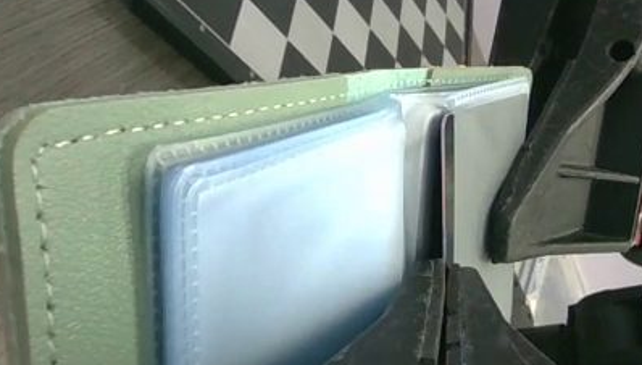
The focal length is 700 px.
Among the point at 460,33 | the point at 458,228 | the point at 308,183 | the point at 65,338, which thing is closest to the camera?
the point at 65,338

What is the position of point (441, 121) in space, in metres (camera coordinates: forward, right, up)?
(0.135, 0.024, 0.012)

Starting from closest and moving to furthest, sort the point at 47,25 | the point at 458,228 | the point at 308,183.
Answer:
the point at 308,183, the point at 458,228, the point at 47,25

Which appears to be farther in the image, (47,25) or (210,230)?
(47,25)

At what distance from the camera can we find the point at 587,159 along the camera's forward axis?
0.206 m

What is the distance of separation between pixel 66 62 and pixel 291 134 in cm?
22.4

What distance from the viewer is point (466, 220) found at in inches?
6.12

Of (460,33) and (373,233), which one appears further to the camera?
(460,33)

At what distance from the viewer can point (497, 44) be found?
22.2 centimetres

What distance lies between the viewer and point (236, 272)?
9.5cm

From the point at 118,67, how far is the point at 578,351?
38.9cm

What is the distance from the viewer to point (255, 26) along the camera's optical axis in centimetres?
37.3

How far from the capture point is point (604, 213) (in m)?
0.212

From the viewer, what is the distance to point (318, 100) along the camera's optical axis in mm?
113

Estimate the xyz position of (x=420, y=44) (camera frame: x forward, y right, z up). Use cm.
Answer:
(54.3, 7.9, 10.8)

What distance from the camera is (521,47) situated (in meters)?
0.217

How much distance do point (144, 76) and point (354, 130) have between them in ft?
0.788

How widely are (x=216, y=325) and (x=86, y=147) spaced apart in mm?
28

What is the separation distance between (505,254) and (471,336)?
0.079 meters

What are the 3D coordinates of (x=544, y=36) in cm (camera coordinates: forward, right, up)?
(21.7, 7.2, 4.7)

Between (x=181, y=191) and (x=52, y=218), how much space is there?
14 millimetres

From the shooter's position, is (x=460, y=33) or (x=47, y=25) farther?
(x=460, y=33)

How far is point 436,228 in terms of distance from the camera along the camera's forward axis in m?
0.141
